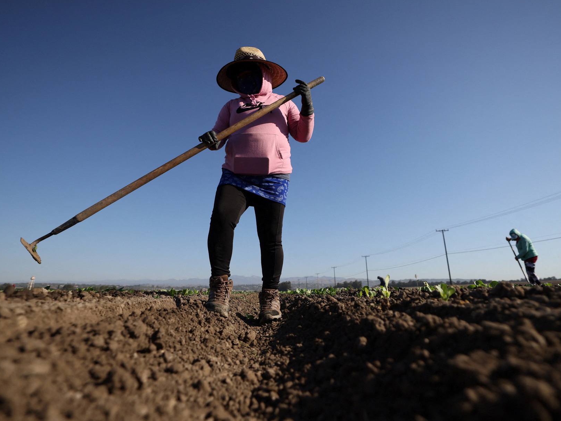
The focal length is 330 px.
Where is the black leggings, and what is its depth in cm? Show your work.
Pixel: (230, 218)
Opposite edges: (220, 185), (276, 288)
Size in pixels = sqrt((276 - 220)**2 + (288 - 185)**2) = 117 px
Actual size ~ 66.0 cm
Depth = focal length * actual size / size in pixels = 330 * 66.0 / 117 = 186.2 cm
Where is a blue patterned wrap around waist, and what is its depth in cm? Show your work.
Pixel: (258, 184)
Opposite edges: (221, 175), (286, 191)
Size in pixels = sqrt((286 - 221)**2 + (191 - 175)**2) = 67 px
Actual size ~ 38.3 cm
Depth = focal length * actual size / size in pixels = 330 * 38.3 / 67 = 188.6 cm
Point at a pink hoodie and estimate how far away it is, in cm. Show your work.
Pixel: (261, 133)
Opposite edges: (238, 173), (281, 95)
Size in pixels = sqrt((281 - 238)**2 + (173 - 95)**2) = 89 px
Actual size ~ 52.7 cm
Depth = focal length * actual size / size in pixels = 330 * 52.7 / 89 = 195.4 cm
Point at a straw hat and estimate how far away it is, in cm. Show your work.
Pixel: (250, 58)
Opposite edges: (219, 70), (282, 67)
Size in pixels = sqrt((282 - 219)**2 + (70 - 67)**2) = 63 px
Actual size ~ 41.2 cm
Depth = focal length * actual size / size in pixels = 330 * 41.2 / 63 = 215.8 cm
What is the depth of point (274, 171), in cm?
192.8
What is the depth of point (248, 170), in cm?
189.9
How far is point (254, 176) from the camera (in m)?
1.942
